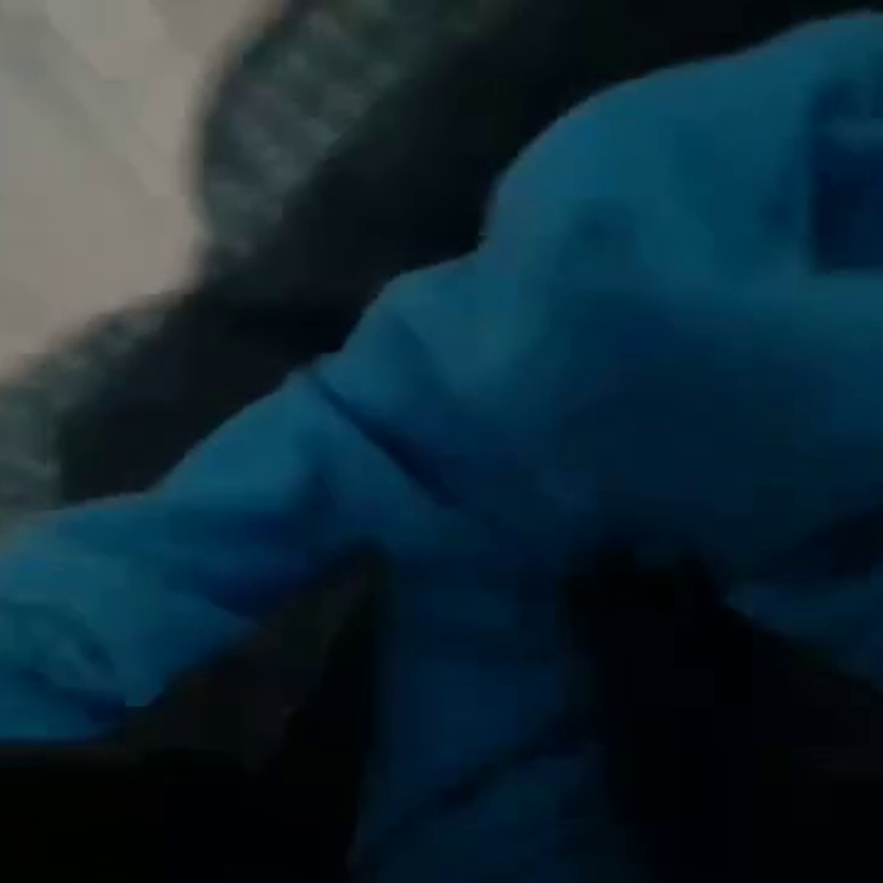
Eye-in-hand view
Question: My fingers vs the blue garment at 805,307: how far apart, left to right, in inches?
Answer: 1.2 in to the right

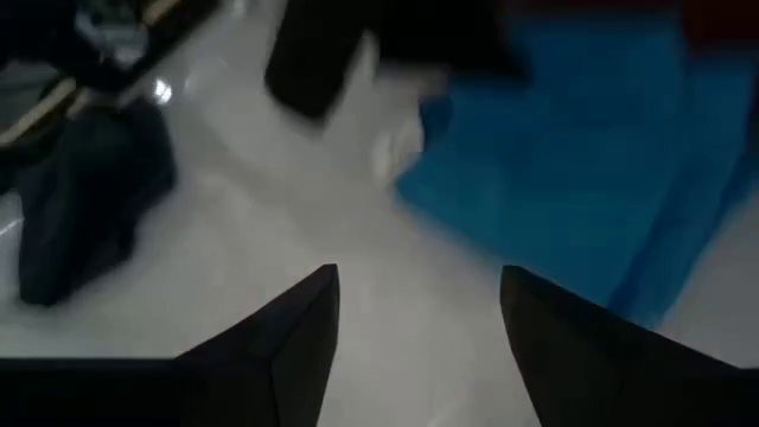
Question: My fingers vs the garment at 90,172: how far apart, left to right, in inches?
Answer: 10.8 in to the left

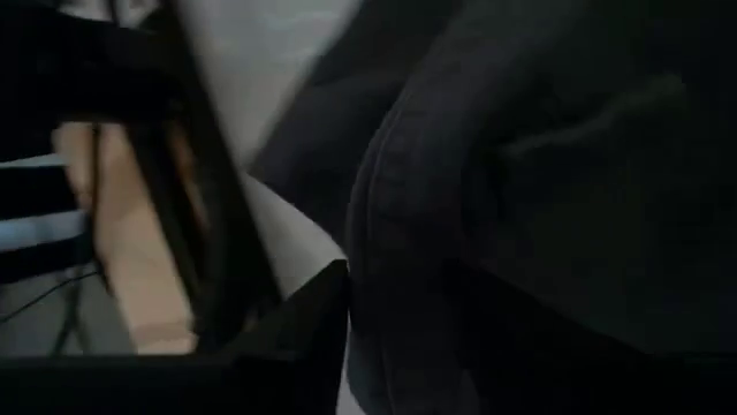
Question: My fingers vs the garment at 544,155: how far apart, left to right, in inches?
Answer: 2.6 in to the right

